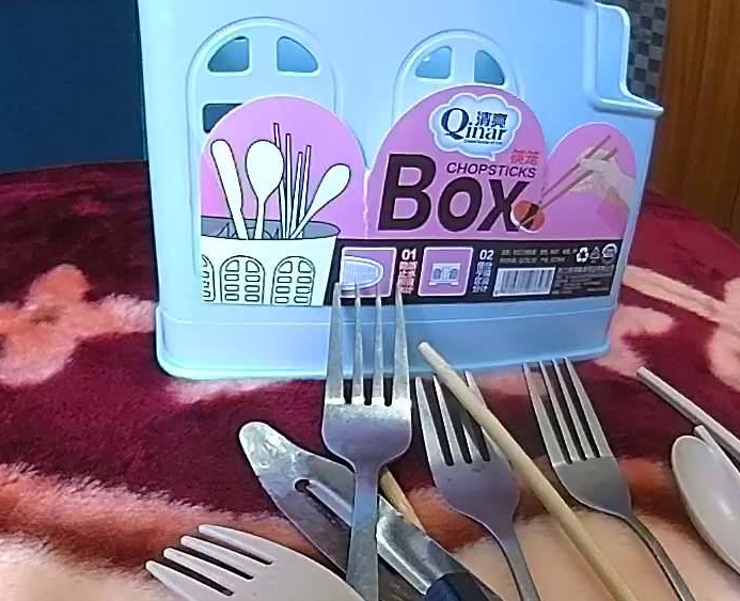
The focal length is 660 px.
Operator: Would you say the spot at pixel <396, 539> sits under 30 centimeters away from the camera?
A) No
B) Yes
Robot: B
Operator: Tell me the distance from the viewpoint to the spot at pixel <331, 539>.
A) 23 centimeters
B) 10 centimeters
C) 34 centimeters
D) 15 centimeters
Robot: D
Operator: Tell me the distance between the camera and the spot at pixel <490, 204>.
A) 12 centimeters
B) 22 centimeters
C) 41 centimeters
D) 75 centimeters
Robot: B
